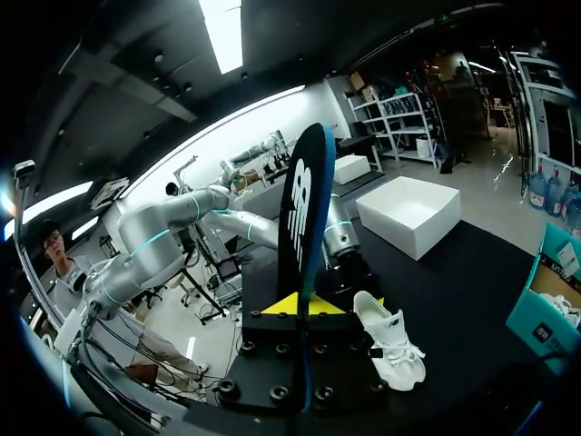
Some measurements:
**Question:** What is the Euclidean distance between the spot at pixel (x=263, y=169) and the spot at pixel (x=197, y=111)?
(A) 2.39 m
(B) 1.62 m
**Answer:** (A) 2.39 m

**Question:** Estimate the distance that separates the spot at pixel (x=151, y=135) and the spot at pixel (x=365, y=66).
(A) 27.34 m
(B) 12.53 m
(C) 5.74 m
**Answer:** (C) 5.74 m

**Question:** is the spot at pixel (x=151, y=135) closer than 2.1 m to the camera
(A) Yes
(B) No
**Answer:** (B) No

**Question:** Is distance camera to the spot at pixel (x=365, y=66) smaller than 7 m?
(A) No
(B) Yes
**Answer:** (B) Yes

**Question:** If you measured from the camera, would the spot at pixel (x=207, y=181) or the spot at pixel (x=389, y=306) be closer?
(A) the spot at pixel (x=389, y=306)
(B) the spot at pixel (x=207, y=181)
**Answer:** (A) the spot at pixel (x=389, y=306)

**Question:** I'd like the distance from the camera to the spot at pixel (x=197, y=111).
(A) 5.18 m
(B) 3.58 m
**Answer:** (B) 3.58 m

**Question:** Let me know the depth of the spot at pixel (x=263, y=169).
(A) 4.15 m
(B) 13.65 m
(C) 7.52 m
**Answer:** (A) 4.15 m

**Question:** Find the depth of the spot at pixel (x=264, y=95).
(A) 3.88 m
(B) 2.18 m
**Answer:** (A) 3.88 m

